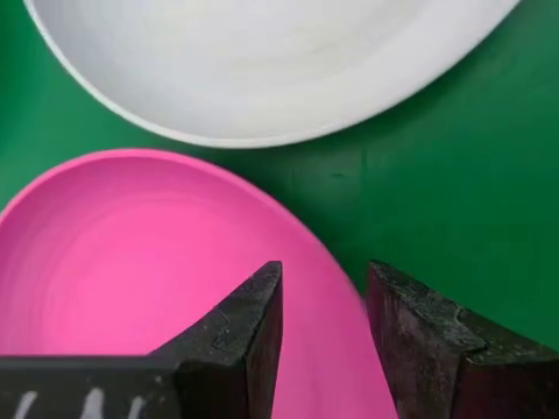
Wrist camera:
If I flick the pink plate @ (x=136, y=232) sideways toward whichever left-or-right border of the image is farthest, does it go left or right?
right
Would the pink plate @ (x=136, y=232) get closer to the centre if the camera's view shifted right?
no
